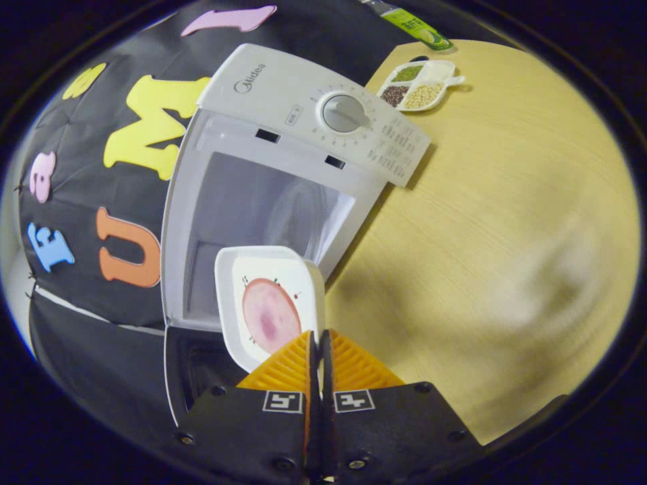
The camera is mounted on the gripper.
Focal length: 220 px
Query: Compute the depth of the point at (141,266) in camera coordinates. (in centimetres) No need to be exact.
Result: It's about 50 centimetres away.
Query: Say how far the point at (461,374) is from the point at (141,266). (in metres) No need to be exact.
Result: 0.80 metres or so.
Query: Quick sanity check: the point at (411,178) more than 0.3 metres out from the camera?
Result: Nope
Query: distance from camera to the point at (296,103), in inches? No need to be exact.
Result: The camera is 6 inches from the point at (296,103).
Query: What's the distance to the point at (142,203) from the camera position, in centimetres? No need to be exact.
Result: I'd say 44 centimetres.
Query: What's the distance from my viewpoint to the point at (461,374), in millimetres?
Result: It's roughly 140 millimetres from the lens.
